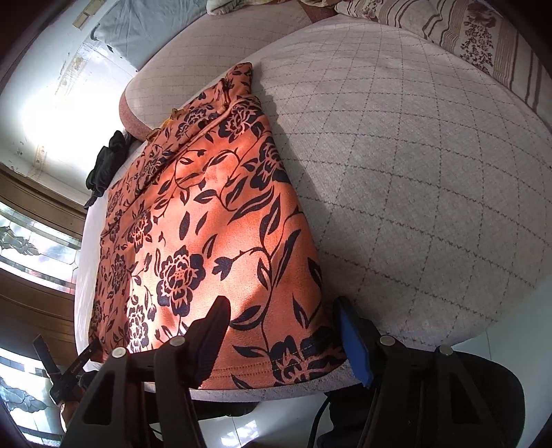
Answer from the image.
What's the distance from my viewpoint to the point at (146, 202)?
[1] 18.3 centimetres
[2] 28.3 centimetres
2
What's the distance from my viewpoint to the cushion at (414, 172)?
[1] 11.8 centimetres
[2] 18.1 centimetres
1
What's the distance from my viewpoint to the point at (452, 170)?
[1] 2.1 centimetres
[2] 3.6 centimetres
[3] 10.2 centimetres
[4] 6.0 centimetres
3
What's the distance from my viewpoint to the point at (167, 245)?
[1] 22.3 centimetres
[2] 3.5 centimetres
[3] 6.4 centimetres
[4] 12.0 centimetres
1
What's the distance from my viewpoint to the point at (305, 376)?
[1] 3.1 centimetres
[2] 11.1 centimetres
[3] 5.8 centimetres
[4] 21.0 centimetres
2
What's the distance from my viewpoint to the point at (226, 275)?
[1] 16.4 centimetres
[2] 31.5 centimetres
1
